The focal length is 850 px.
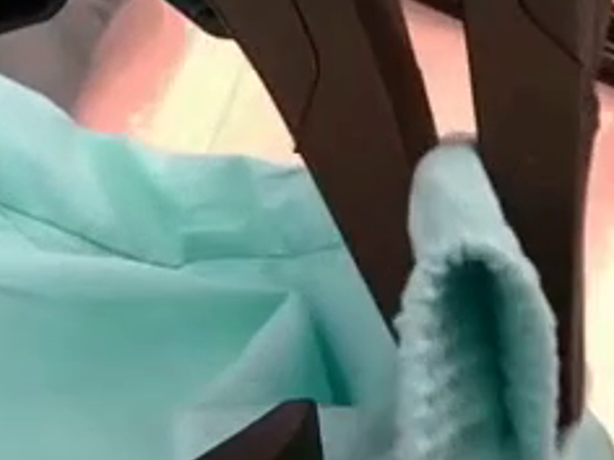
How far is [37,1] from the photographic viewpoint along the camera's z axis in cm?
15.3

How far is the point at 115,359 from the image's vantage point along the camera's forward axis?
0.297m

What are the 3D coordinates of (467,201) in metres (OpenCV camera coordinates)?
(0.017, -0.003, 0.090)

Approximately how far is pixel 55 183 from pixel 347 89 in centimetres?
23.3

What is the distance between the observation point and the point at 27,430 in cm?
27.6

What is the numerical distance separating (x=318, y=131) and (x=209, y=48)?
0.348 m

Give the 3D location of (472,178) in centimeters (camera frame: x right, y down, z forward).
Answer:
(1.8, -0.6, 9.2)

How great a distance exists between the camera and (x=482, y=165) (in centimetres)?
9.3

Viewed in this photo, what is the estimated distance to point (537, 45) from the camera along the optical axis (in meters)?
0.089

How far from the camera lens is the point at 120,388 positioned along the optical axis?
11.47 inches

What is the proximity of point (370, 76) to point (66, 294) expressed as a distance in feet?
0.734

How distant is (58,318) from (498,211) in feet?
0.769

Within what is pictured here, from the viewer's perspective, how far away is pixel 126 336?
0.301 m

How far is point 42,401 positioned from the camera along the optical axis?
28.3cm

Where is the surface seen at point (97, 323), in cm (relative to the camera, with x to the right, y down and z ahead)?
(-7.1, 3.3, 30.1)

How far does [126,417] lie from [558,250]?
222 millimetres

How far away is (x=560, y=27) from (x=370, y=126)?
2.6 centimetres

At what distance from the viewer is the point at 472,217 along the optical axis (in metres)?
0.089
